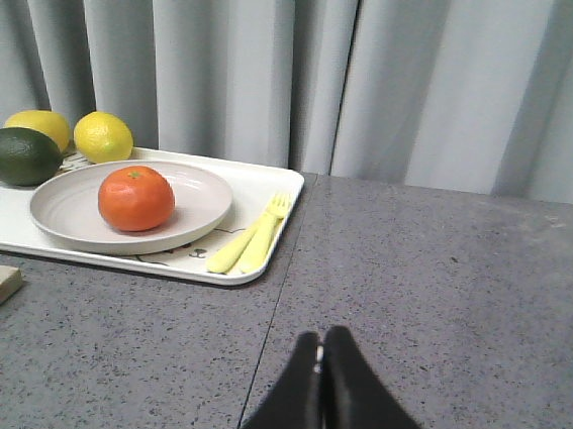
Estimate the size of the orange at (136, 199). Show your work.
Real size: about 6.6 cm
Edge pixels: (136, 166), (136, 230)
Size in pixels = 230 - 166 = 64 px
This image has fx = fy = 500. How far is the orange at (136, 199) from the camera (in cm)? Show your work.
Depth = focal length * real size / size in pixels = 500 * 6.6 / 64 = 51.6 cm
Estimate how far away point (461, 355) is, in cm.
39.4
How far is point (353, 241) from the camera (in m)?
0.54
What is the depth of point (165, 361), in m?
0.36
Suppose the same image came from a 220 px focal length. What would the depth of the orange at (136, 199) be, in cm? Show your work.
Depth = focal length * real size / size in pixels = 220 * 6.6 / 64 = 22.7 cm
